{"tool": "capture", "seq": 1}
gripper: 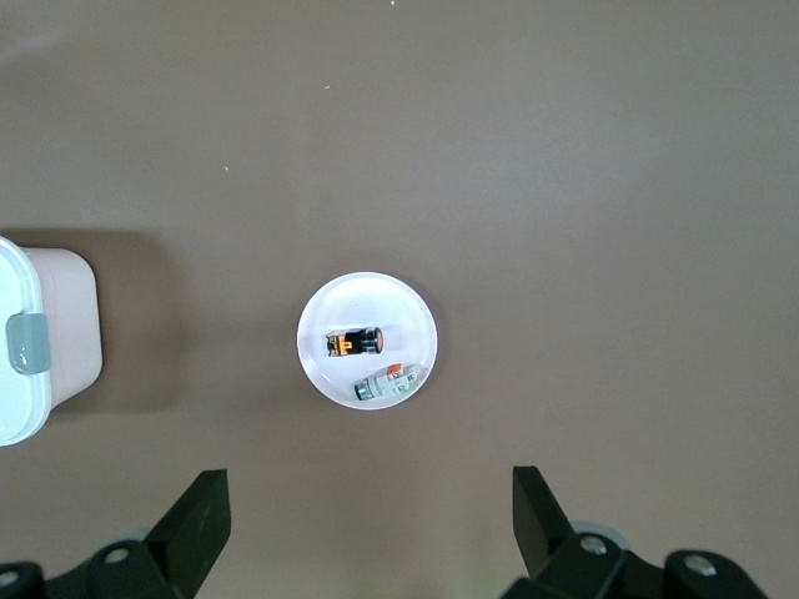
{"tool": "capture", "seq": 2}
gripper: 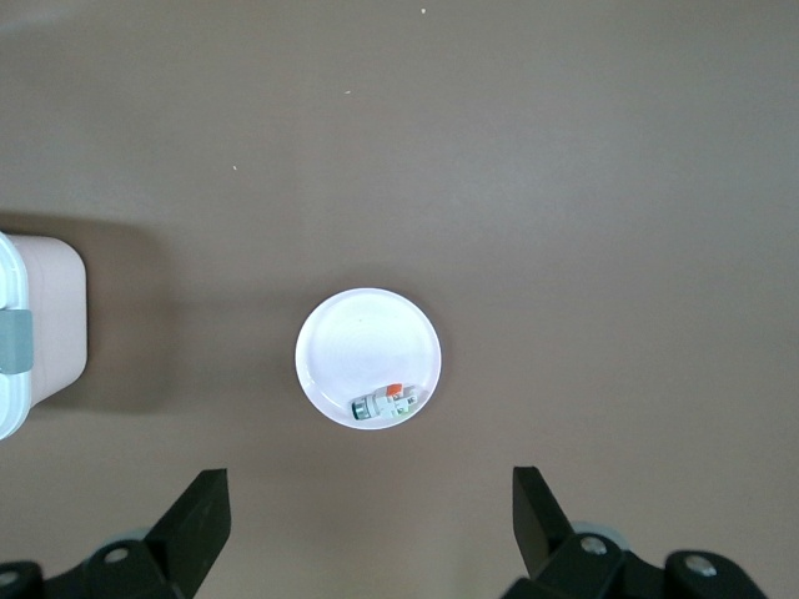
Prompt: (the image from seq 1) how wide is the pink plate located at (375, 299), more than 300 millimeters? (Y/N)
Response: N

